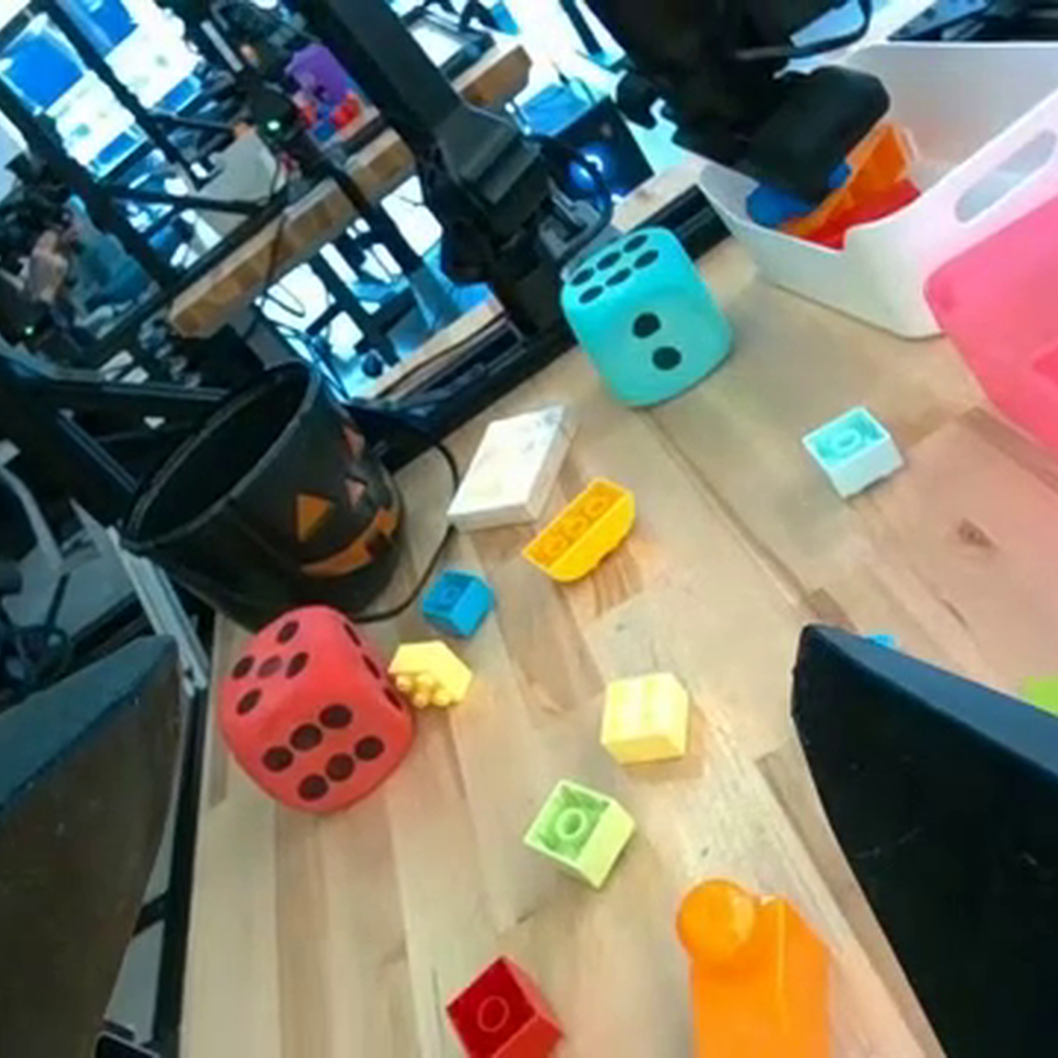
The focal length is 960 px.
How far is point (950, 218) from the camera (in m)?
0.46
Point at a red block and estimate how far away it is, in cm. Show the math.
Position in the image: (310, 703)
Opposite edges: (251, 643), (373, 786)
Apparent span = √((373 − 251)² + (786 − 643)²) = 188 px
Real span ≈ 10.3 cm
Distance from the camera = focal length × real span ÷ apparent span = 960 × 10.3 ÷ 188 = 52.6 cm
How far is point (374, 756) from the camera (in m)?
0.51
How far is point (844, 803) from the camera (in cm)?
9.7
